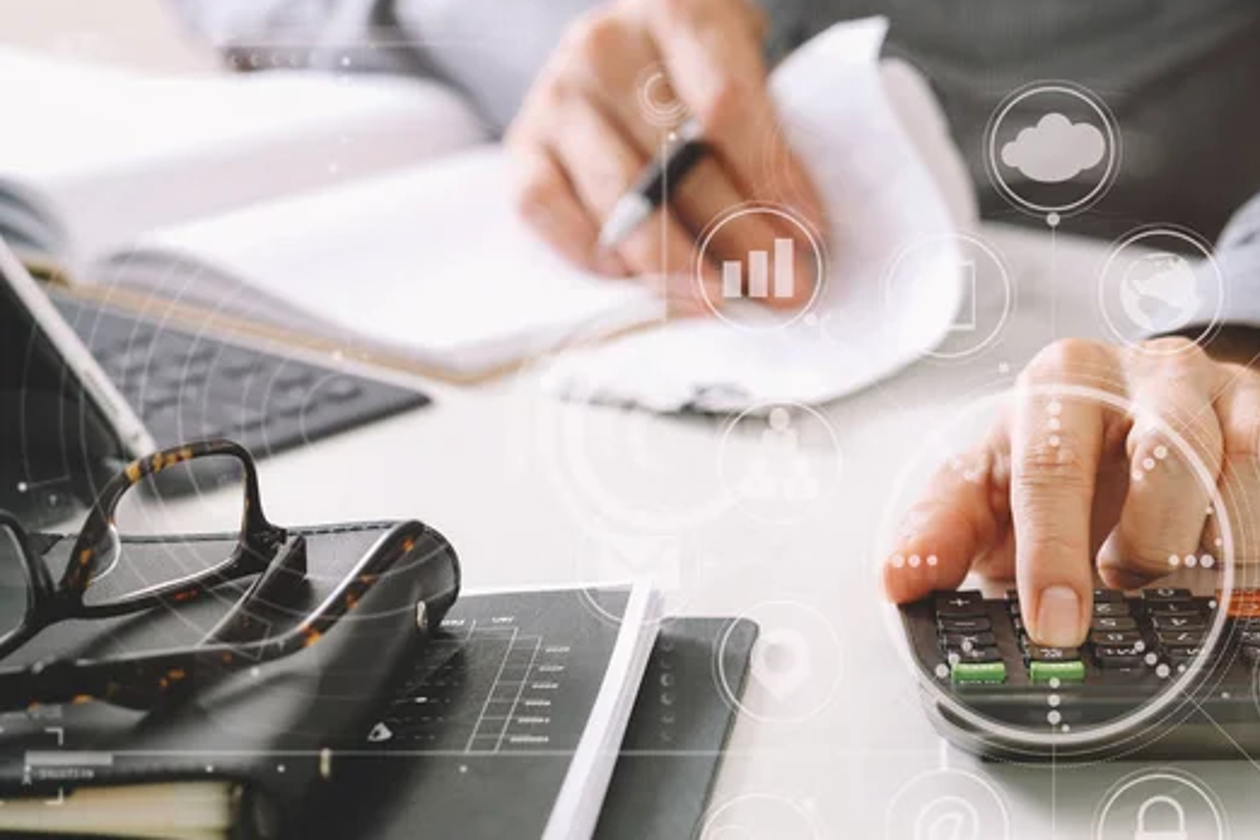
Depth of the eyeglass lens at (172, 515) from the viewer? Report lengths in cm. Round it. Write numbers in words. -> fifty centimetres
